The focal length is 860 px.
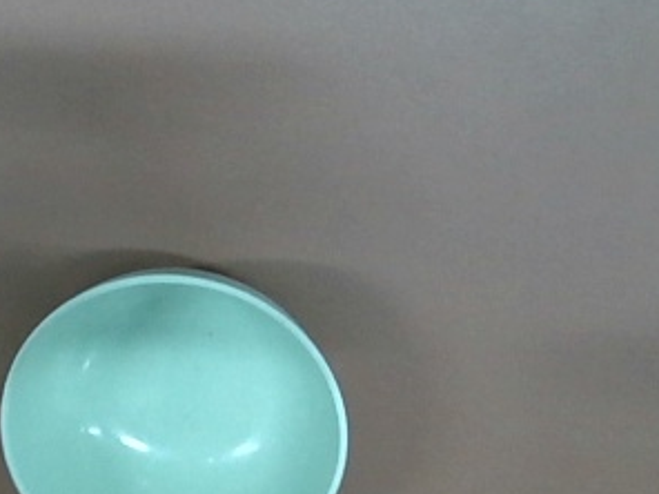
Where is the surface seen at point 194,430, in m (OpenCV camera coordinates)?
(-0.061, 0.082, 0.380)

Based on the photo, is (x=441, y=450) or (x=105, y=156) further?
(x=441, y=450)

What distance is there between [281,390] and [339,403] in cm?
4.6

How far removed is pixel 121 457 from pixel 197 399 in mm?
43

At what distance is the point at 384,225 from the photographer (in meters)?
0.361

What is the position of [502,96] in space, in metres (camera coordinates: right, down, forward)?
(0.066, -0.059, 0.347)

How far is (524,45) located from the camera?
0.342 meters

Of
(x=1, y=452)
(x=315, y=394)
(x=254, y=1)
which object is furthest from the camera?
(x=1, y=452)

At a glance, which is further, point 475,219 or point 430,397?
point 430,397

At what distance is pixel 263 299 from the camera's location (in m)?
0.332

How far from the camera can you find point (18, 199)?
1.147ft

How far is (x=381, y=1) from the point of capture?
334 millimetres

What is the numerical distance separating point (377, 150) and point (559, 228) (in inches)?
3.21

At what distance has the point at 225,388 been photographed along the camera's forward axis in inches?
14.76

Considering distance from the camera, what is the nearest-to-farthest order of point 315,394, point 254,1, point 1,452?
point 254,1, point 315,394, point 1,452

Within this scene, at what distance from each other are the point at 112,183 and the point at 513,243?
0.167 m

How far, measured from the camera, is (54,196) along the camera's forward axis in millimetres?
350

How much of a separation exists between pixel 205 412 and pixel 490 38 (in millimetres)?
196

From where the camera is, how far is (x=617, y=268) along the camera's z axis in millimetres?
371

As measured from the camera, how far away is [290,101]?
34.4 cm

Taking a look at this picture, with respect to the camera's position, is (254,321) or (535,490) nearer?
(254,321)

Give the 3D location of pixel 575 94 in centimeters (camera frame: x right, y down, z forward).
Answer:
(9.4, -5.9, 34.9)

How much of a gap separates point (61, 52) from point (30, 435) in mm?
157
